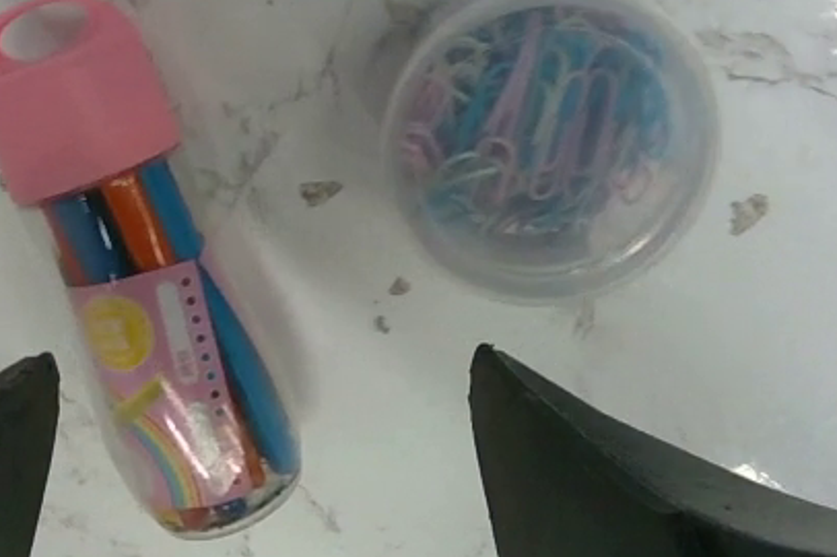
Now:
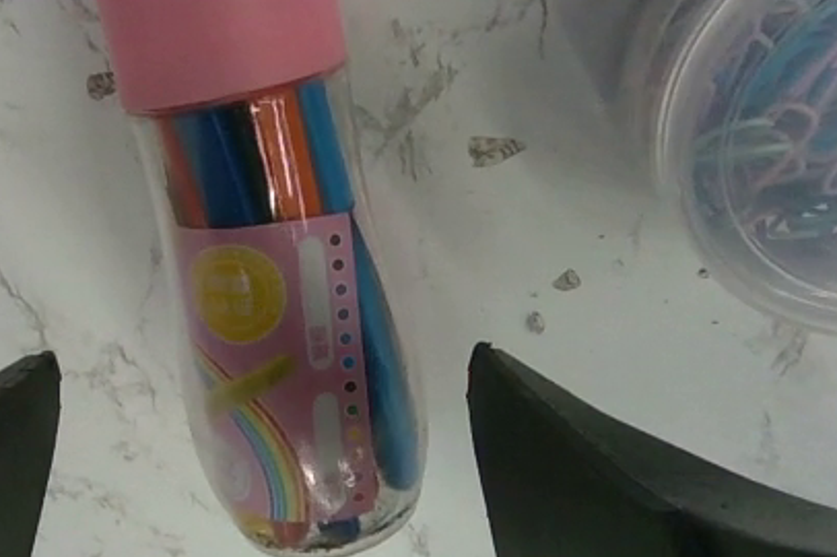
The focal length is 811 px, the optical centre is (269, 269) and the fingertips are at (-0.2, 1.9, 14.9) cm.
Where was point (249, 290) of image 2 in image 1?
[124, 329]
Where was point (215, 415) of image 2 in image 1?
[120, 431]
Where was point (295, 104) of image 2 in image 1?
[141, 182]
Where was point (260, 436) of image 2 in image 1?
[153, 442]
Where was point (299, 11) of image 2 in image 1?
[132, 114]
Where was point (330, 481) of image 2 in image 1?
[213, 471]
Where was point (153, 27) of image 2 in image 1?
[22, 142]
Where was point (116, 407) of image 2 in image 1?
[64, 439]
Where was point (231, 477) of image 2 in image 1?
[141, 479]
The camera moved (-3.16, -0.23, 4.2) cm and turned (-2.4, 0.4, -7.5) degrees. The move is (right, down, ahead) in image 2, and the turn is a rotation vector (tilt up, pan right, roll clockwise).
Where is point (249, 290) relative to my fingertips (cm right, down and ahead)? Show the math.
Match in image 1: (124, 329)
Lens distortion: small
With the camera's turn undone = (124, 329) rotated by (2.4, -0.4, 7.5) degrees = (114, 275)
Disparity in x = 114 - 249 = -135 px
Pixels from centre = 114 - 269 = -155 px
Depth = (focal length * move right - pixels from centre * move ahead) / disparity = (811 * (-3.16) - (-155) * 4.2) / (-135) = (-2562.76 - (-651)) / (-135) = -1911.76 / (-135) = 14.2 cm
Right of the camera = (x - centre x) * depth / focal length = (249 - 269) * 14.2 / 811 = -0.4 cm
Down from the camera = (y - centre y) * depth / focal length = (290 - 269) * 14.2 / 811 = 0.4 cm
From the fingertips = (right, down, depth) - fingertips = (-0.4, 0.4, 14.2) - (-0.2, 1.9, 14.9) = (-0.2, -1.5, -0.7) cm
Between the fingers? maybe
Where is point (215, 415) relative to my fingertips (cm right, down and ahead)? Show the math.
Match in image 1: (120, 431)
Lens distortion: small
With the camera's turn undone = (120, 431) rotated by (2.4, -0.4, 7.5) degrees = (98, 375)
Disparity in x = 98 - 215 = -117 px
Pixels from centre = 98 - 269 = -171 px
Depth = (focal length * move right - pixels from centre * move ahead) / disparity = (811 * (-3.16) - (-171) * 4.2) / (-117) = (-2562.76 - (-718.2)) / (-117) = -1844.56 / (-117) = 15.8 cm
Right of the camera = (x - centre x) * depth / focal length = (215 - 269) * 15.8 / 811 = -1.1 cm
Down from the camera = (y - centre y) * depth / focal length = (415 - 269) * 15.8 / 811 = 2.8 cm
From the fingertips = (right, down, depth) - fingertips = (-1.1, 2.8, 15.8) - (-0.2, 1.9, 14.9) = (-0.9, 0.9, 0.9) cm
Between the fingers? maybe
